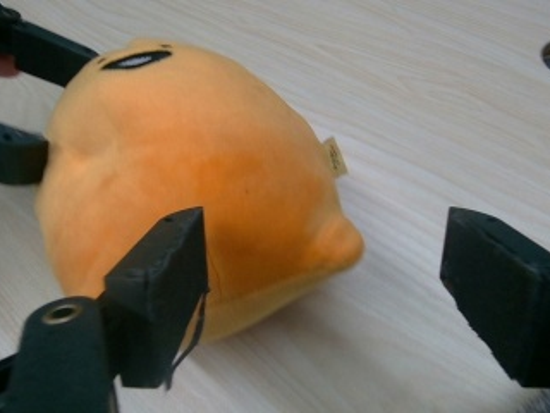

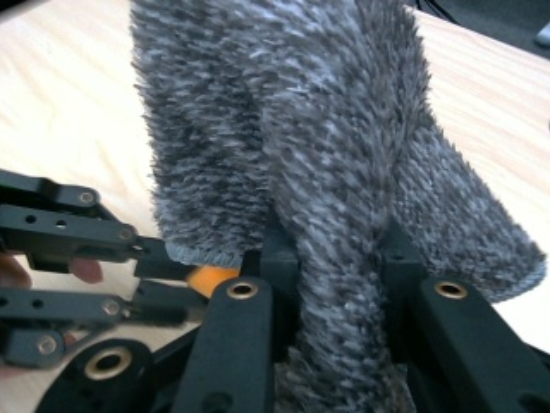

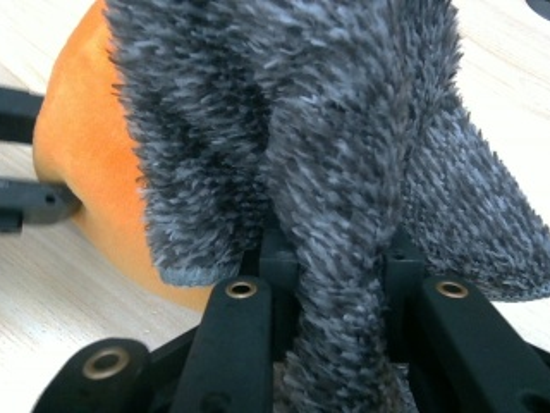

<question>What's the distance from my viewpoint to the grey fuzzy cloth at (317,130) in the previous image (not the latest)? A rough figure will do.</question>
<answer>Around 7 centimetres.</answer>
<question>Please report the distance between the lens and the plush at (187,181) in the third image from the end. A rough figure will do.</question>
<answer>Close to 11 centimetres.</answer>
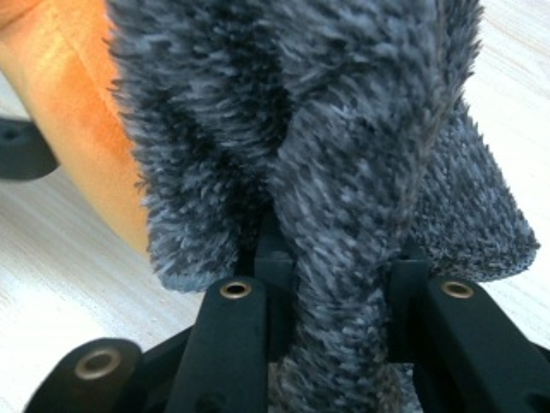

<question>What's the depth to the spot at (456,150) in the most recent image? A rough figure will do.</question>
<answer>About 9 centimetres from the camera.</answer>
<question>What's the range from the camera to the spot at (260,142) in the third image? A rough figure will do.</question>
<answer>Its depth is about 9 centimetres.</answer>
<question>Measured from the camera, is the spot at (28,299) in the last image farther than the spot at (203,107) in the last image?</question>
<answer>yes</answer>
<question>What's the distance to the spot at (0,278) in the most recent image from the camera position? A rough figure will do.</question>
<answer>Roughly 18 centimetres.</answer>
